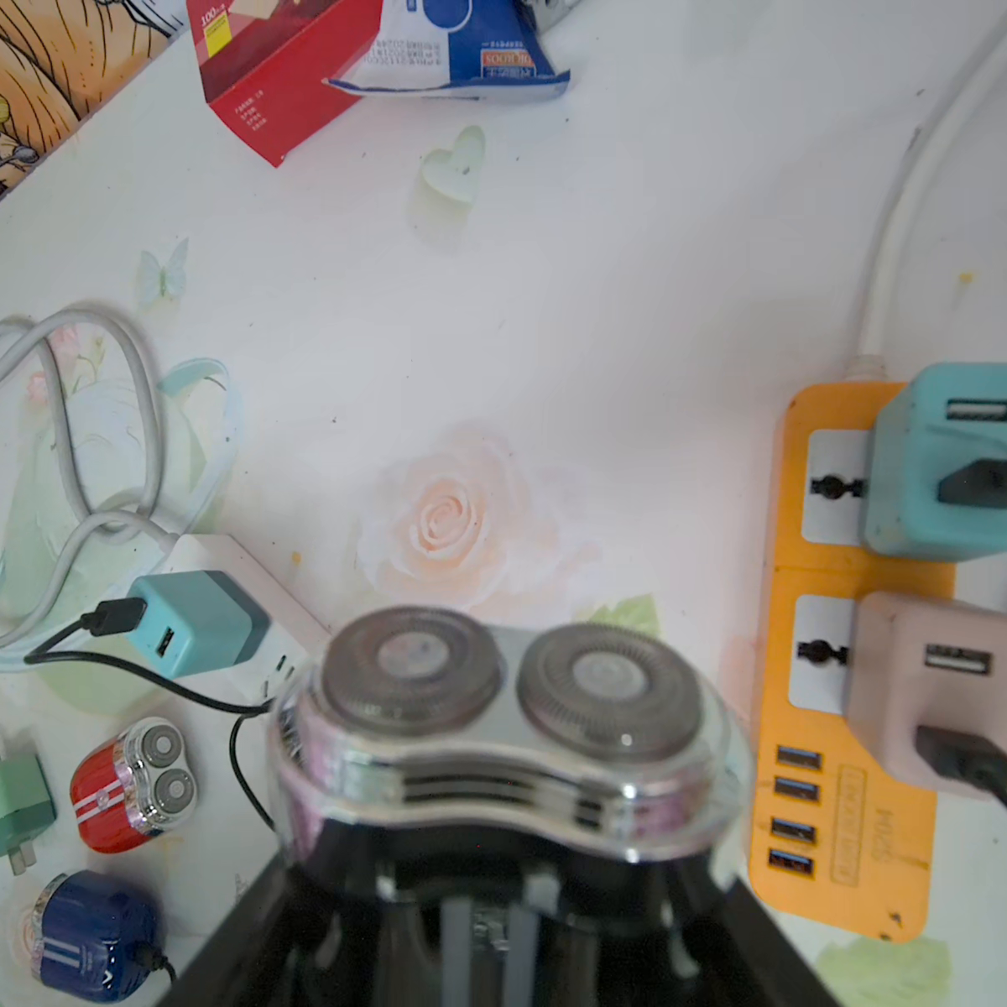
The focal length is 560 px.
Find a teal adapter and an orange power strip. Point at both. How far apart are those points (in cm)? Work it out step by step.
Teal adapter: at (203, 623), depth ≈ 23.7 cm
Orange power strip: at (841, 847), depth ≈ 17.7 cm
Offset across the image ≈ 23.8 cm
Depth offset = 23.7 − 17.7 = 6.0 cm
Total distance = √(offset across the image² + depth offset²) = √(23.8² + 6.0²) = 24.5 cm
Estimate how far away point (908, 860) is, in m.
0.171
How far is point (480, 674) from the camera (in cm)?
6.7
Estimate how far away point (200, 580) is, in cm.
26.1
